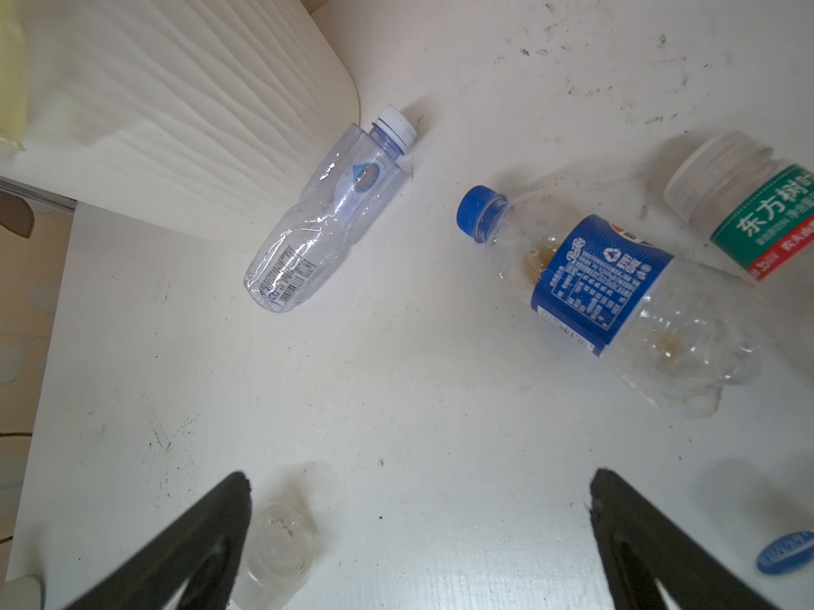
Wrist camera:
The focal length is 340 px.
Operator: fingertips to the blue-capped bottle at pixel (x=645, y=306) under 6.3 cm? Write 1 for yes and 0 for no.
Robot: 0
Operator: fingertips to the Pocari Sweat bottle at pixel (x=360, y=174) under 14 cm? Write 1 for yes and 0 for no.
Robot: 0
